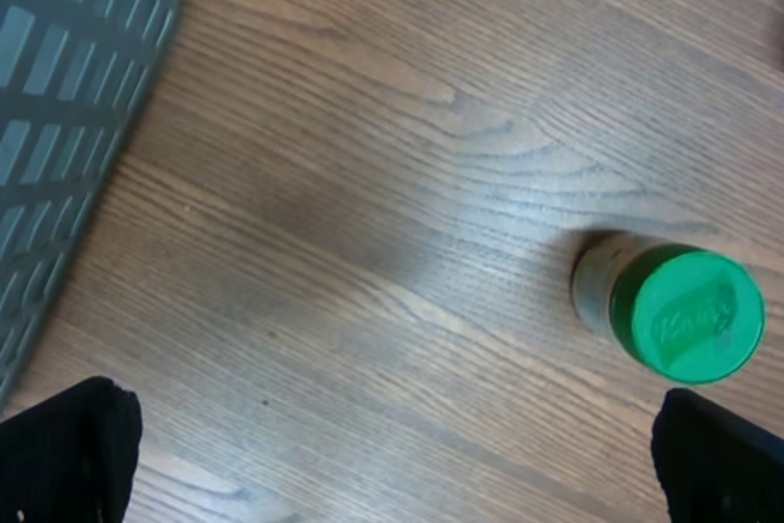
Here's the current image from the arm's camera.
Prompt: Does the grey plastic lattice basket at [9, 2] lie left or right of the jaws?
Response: left

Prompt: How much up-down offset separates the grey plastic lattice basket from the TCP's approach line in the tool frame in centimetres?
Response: 5.7 centimetres up

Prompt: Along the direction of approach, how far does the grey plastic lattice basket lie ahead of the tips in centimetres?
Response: approximately 10.6 centimetres

